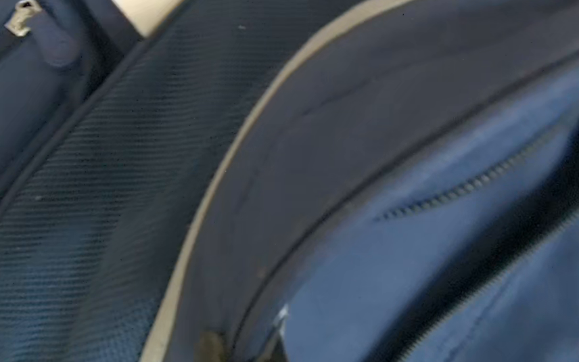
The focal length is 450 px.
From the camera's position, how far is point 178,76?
6.40 inches

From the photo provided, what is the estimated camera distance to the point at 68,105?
0.17 metres

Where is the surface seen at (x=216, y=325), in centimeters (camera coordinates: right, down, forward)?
(-1.5, 2.7, 9.7)

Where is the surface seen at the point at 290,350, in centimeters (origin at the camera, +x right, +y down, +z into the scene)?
(-0.1, 4.3, 13.8)

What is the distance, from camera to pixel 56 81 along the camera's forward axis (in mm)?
172

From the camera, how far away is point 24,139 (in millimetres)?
167

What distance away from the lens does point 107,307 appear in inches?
5.26

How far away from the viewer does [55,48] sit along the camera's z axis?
0.17 m

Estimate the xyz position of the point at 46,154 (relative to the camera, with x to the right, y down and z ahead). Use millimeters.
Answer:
(-83, -8, 146)

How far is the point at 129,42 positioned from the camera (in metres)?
0.17

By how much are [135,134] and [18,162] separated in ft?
0.17

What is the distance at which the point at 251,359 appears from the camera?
0.09 metres

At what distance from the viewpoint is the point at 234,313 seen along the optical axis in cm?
9.3
